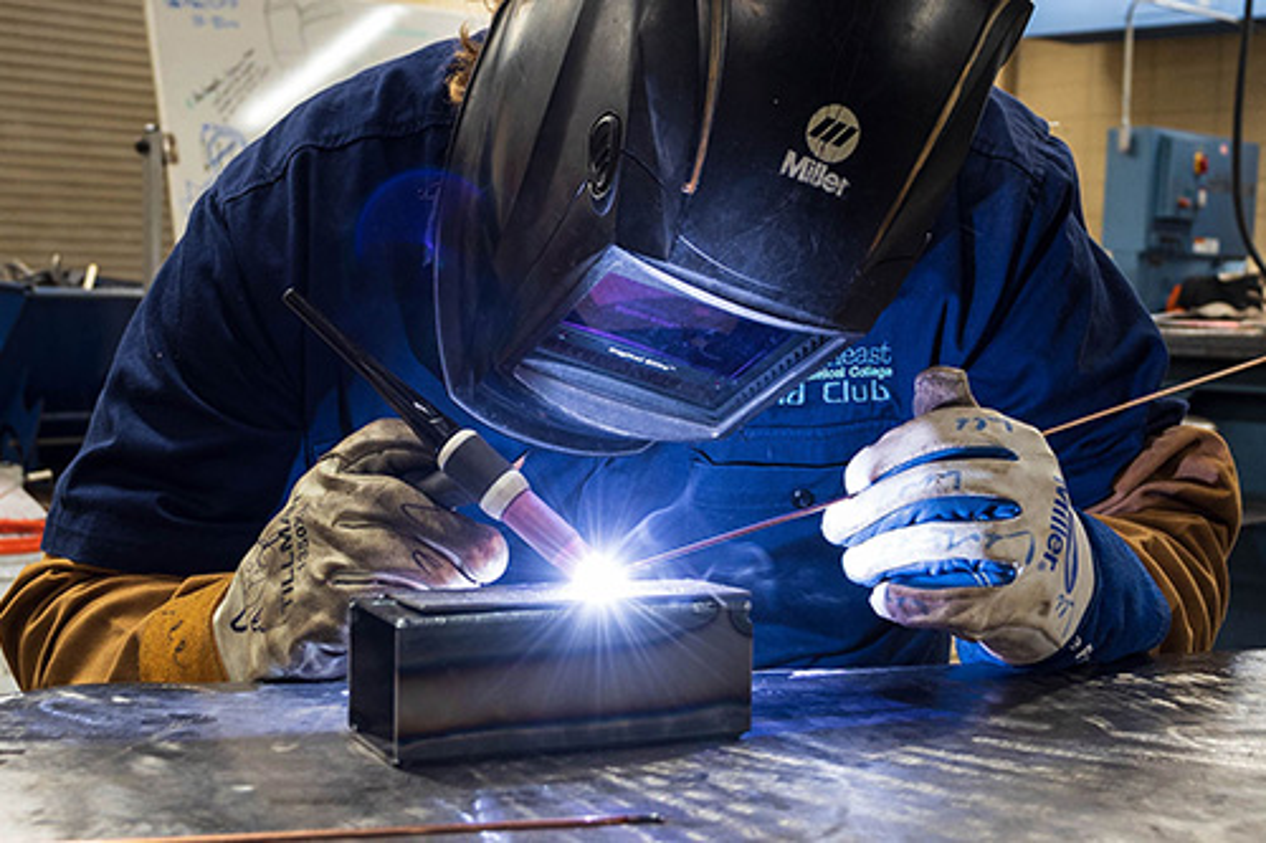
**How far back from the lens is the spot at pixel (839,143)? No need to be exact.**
roughly 78 centimeters

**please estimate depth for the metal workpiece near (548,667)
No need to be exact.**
roughly 77 centimeters

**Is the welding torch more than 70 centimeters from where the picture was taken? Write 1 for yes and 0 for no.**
1

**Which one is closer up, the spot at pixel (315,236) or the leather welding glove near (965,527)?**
the leather welding glove near (965,527)

